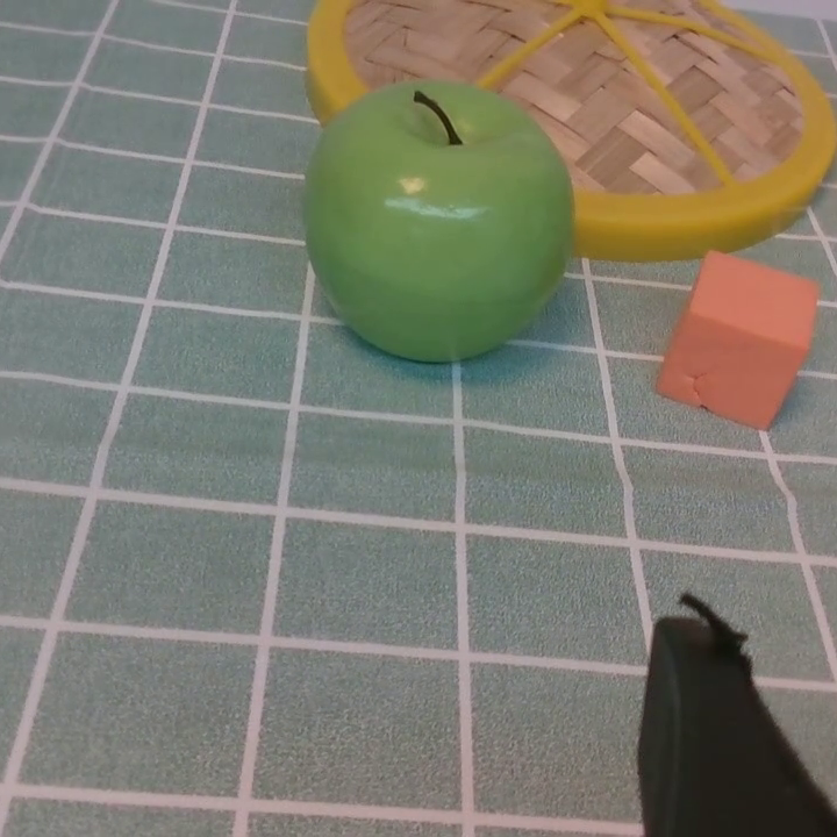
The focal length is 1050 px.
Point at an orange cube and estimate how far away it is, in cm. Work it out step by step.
Pixel: (745, 329)
Edges: (715, 413), (767, 267)
Apparent span = √((767 − 715)² + (413 − 267)²) = 155 px
True span ≈ 4.7 cm
Depth = focal length × true span / apparent span = 1050 × 4.7 / 155 = 31.8 cm
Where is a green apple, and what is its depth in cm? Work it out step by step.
Pixel: (435, 178)
Edges: (438, 81), (438, 362)
Apparent span = 362 − 81 = 281 px
True span ≈ 8.1 cm
Depth = focal length × true span / apparent span = 1050 × 8.1 / 281 = 30.3 cm
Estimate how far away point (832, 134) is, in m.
0.431
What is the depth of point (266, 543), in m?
0.267
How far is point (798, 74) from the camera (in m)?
0.454
